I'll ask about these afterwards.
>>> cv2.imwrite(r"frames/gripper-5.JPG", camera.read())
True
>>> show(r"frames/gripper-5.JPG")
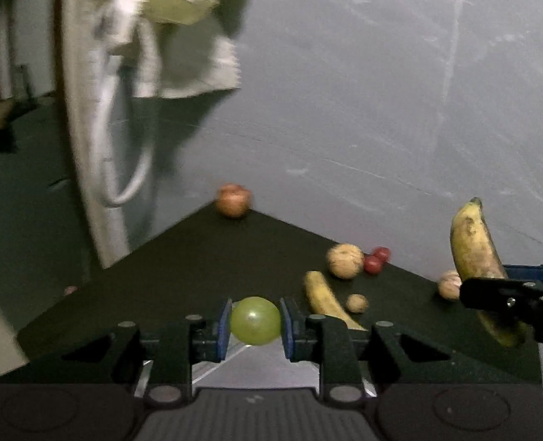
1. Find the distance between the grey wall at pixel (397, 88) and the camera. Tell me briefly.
Roughly 15.2 inches from the viewpoint.
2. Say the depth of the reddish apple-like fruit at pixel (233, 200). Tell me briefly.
Approximately 21.5 inches.
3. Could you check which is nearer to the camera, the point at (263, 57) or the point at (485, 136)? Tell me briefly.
The point at (485, 136), I think.
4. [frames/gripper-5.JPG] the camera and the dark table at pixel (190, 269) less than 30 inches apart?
yes
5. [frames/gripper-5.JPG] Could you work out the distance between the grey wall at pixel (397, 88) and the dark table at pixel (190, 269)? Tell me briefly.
~16.0 inches
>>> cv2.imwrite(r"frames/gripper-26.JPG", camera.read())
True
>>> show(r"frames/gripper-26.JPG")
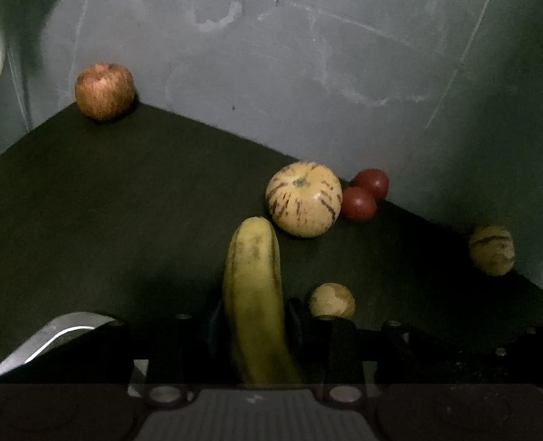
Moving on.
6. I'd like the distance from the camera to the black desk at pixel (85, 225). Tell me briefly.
The depth is 7.8 inches.
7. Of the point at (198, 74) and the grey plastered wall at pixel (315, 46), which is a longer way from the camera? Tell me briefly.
My answer is the point at (198, 74).
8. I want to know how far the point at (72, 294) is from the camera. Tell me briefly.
Estimated at 6.4 inches.
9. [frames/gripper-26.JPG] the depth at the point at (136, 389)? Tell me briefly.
Its depth is about 2.2 inches.
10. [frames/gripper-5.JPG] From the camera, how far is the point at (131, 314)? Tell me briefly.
Approximately 14.0 inches.
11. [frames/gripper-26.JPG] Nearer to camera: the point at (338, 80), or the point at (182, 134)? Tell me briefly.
Closer: the point at (338, 80)
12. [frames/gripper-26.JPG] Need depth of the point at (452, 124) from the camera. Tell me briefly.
I'd say 8.4 inches.
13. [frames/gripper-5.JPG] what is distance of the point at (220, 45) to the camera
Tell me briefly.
Estimated at 18.3 inches.
